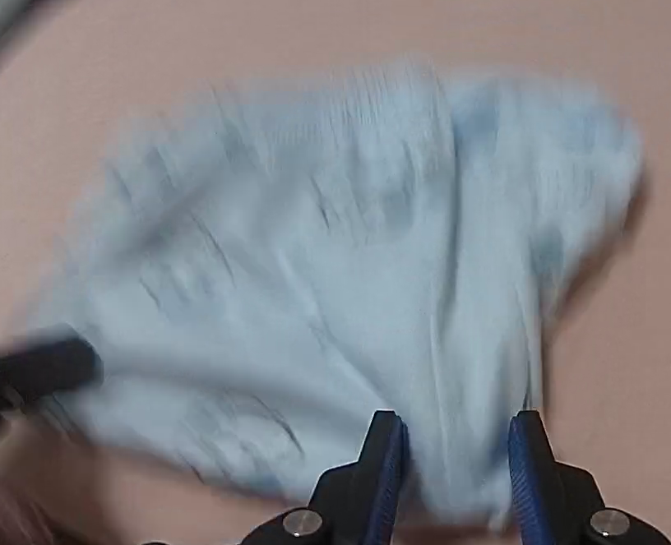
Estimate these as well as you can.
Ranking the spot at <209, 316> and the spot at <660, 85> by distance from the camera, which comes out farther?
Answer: The spot at <660, 85>.
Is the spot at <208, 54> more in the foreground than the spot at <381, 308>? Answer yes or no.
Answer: No.
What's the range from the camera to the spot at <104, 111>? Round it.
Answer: 18 inches.
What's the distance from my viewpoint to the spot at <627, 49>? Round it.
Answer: 10 inches.
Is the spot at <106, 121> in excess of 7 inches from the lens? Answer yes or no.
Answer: Yes.
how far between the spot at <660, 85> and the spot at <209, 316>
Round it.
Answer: 10 inches.
